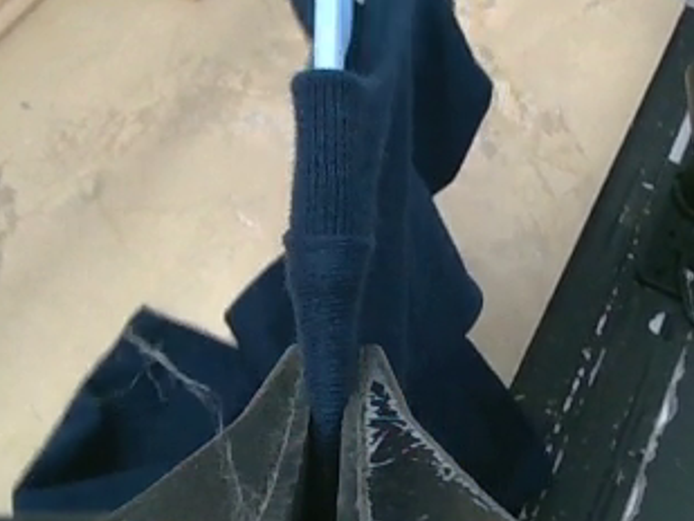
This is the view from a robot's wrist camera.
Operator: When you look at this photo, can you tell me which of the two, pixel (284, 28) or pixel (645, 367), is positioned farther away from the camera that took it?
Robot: pixel (284, 28)
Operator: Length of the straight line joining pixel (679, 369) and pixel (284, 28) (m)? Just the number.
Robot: 0.456
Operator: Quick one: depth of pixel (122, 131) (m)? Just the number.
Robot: 0.729
